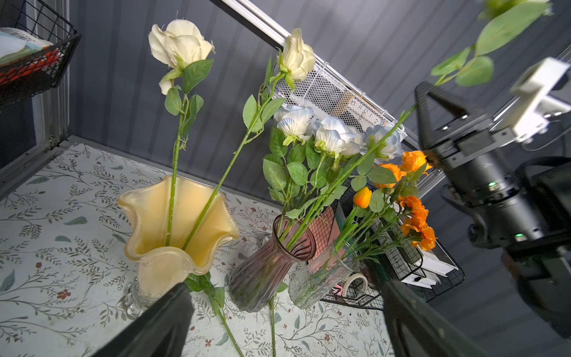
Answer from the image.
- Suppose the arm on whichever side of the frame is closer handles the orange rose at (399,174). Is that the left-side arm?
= no
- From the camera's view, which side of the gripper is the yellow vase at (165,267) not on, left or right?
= right
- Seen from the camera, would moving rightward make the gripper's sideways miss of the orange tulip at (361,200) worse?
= no
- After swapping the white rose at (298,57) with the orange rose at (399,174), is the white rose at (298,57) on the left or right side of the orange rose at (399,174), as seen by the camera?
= right
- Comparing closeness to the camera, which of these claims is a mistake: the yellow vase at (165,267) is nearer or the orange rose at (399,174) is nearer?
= the orange rose is nearer
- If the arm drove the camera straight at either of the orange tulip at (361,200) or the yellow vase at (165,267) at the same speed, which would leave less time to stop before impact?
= the yellow vase
